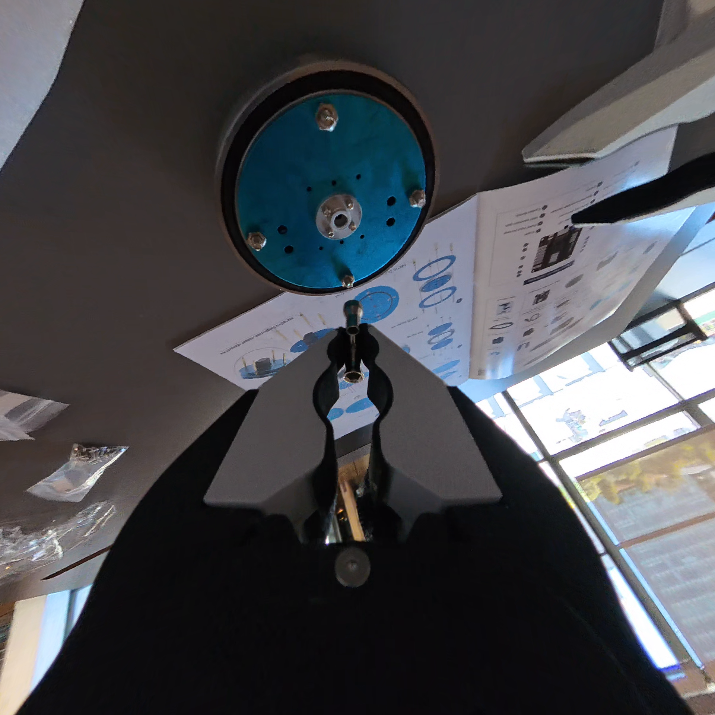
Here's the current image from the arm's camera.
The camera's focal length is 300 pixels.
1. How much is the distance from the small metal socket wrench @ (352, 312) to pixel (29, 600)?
I'd say 6.883 m.
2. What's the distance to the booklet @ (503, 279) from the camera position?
Roughly 0.236 m.
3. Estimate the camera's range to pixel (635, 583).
2.341 m from the camera.
